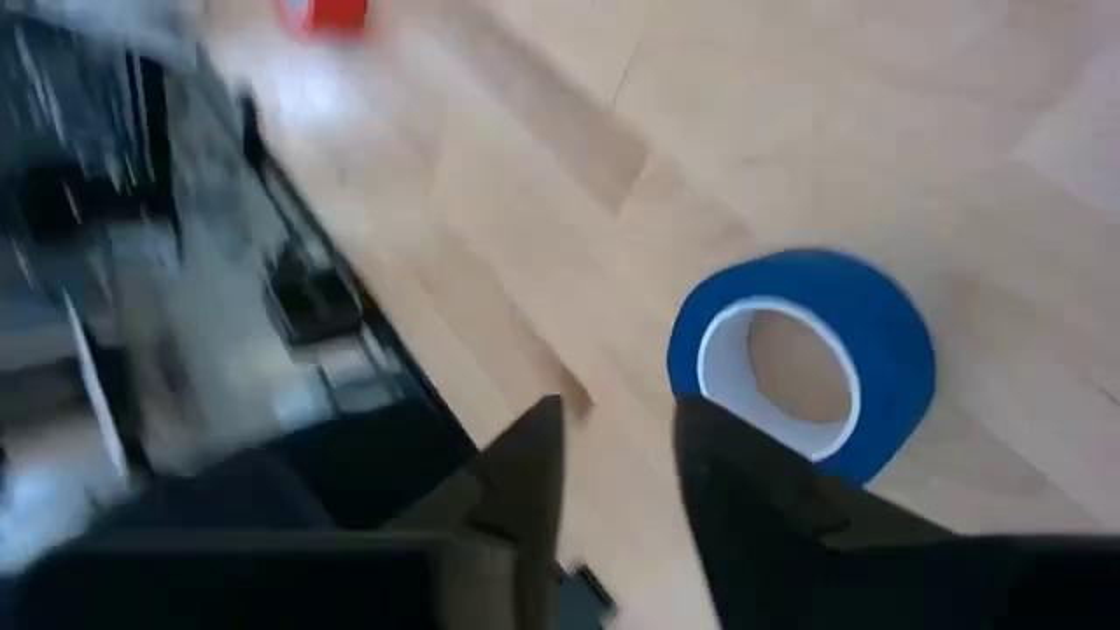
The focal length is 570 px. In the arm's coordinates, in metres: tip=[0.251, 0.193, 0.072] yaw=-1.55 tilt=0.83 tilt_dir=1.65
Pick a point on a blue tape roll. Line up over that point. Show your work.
Blue tape roll: at (807, 282)
Going straight down, the gripper lands at: (806, 310)
Offset right in the picture ≈ 0.006 m
Offset up in the picture ≈ 0.015 m
Picture right, in the arm's axes = (cos(yaw), sin(yaw)) = (cos(-1.55), sin(-1.55)) = (0.021, -1.000)
Picture up, in the arm's axes = (-sin(yaw), cos(yaw)) = (1.000, 0.021)
Move = offset right · picture right + offset up · picture up = 0.006 · (0.021, -1.000) + 0.015 · (1.000, 0.021) = (0.015, -0.006) m
New position = tip + move = (0.251, 0.193) + (0.015, -0.006) = (0.266, 0.187) m
Distance to move = √(0.015² + (-0.006)²) = 0.016 m
Already lined up (within 0.02 m)? 0.016 < 0.02, so yes
